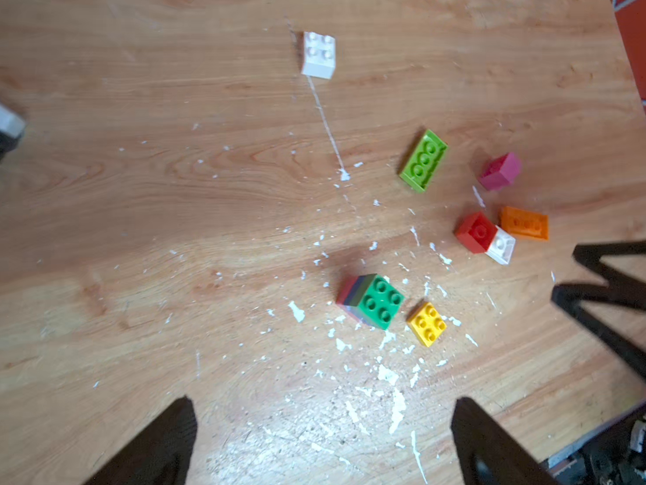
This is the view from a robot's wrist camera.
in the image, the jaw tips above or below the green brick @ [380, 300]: Below.
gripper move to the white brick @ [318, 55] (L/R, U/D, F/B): Left by 0.4 cm / up by 11.4 cm / forward by 28.6 cm.
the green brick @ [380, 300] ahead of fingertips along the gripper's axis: 13.4 cm.
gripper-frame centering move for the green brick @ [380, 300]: Right by 4.7 cm / down by 5.9 cm.
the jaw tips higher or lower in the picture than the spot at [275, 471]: Higher.
